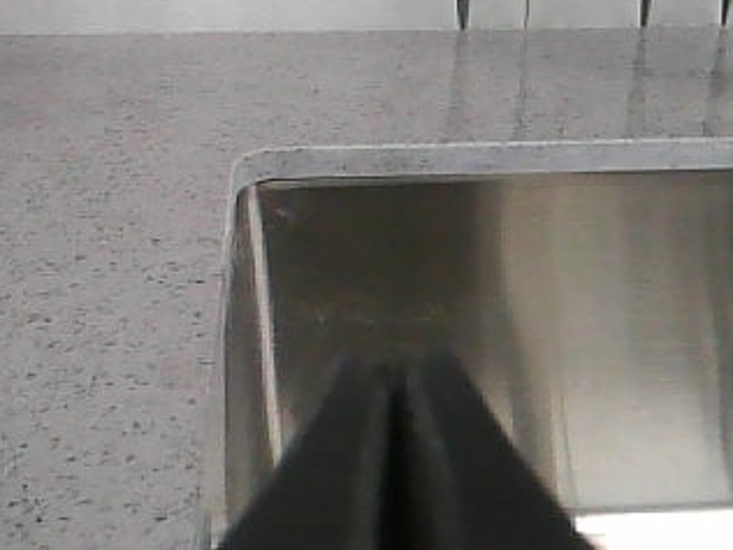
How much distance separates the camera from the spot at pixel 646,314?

roughly 54.0 cm

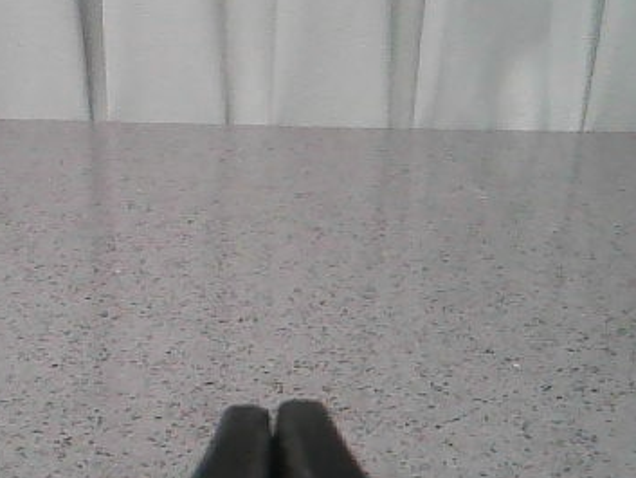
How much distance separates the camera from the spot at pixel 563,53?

roughly 76.1 cm

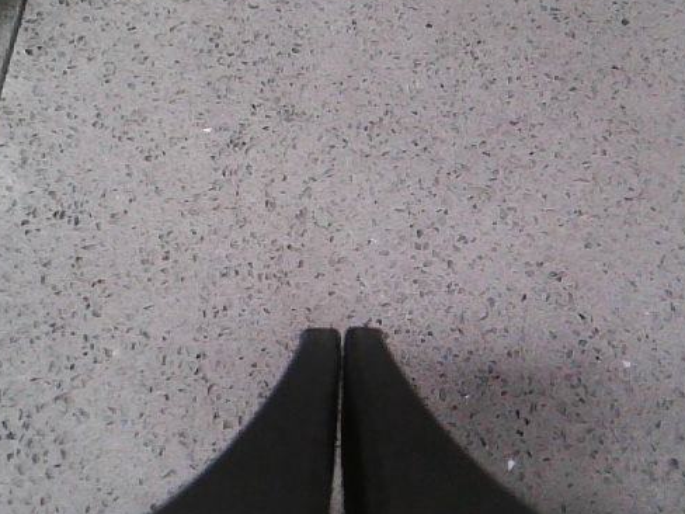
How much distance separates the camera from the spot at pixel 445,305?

roughly 23.2 cm

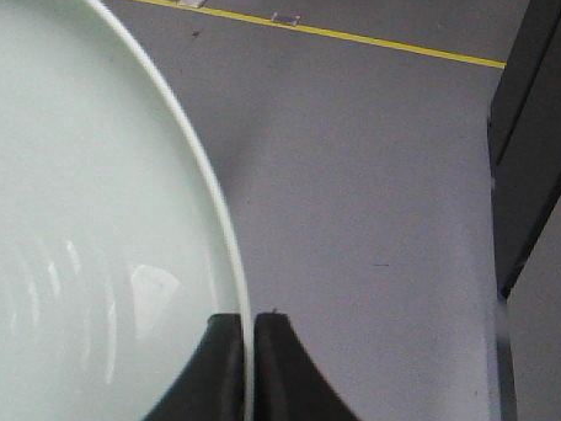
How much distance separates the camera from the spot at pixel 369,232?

roughly 170.5 cm

